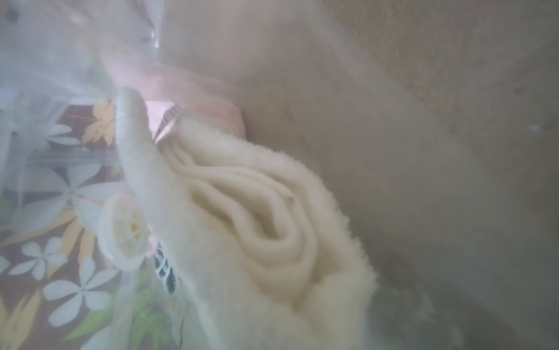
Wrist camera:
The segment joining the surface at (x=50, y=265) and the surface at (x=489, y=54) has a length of 0.85 m.
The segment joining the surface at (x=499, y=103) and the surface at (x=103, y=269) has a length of 0.82 m.
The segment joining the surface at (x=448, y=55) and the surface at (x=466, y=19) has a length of 0.01 m.
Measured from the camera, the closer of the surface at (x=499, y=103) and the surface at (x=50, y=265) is the surface at (x=499, y=103).
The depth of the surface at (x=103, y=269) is 0.57 m.
